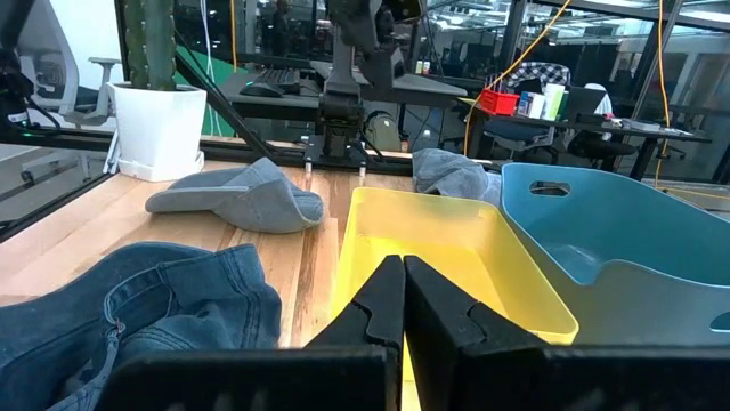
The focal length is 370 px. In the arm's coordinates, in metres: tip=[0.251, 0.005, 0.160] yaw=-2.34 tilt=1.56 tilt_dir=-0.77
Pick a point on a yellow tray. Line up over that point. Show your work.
Yellow tray: pixel (449, 230)
Where the gripper would land: below the picture
Error right in the picture ~ 0.110 m
Error up in the picture ~ 0.357 m
Picture right, in the arm's axes = (cos(yaw), sin(yaw)) = (cos(-2.34), sin(-2.34)) = (-0.696, -0.718)
Picture up, in the arm's axes = (-sin(yaw), cos(yaw)) = (0.718, -0.696)
Move = error right * picture right + error up * picture up = 0.110 * (-0.696, -0.718) + 0.357 * (0.718, -0.696) = (0.180, -0.327) m
Target = tip + move = (0.251, 0.005) + (0.180, -0.327) = (0.431, -0.322) m
Distance to move = sqrt(0.180**2 + (-0.327)**2) = 0.373 m
Lined up to begin with (within 0.02 m)? 0.373 >= 0.02, so no
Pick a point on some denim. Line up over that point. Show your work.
Denim: pixel (168, 296)
Where the gripper would land: below the picture
Error right in the picture ~ -0.167 m
Error up in the picture ~ 0.163 m
Picture right, in the arm's axes = (cos(yaw), sin(yaw)) = (cos(-2.34), sin(-2.34)) = (-0.696, -0.718)
Picture up, in the arm's axes = (-sin(yaw), cos(yaw)) = (0.718, -0.696)
Move = error right * picture right + error up * picture up = -0.167 * (-0.696, -0.718) + 0.163 * (0.718, -0.696) = (0.233, 0.006) m
Target = tip + move = (0.251, 0.005) + (0.233, 0.006) = (0.484, 0.011) m
Distance to move = sqrt(0.233**2 + 0.006**2) = 0.233 m
Lined up to begin with (within 0.02 m)? 0.233 >= 0.02, so no
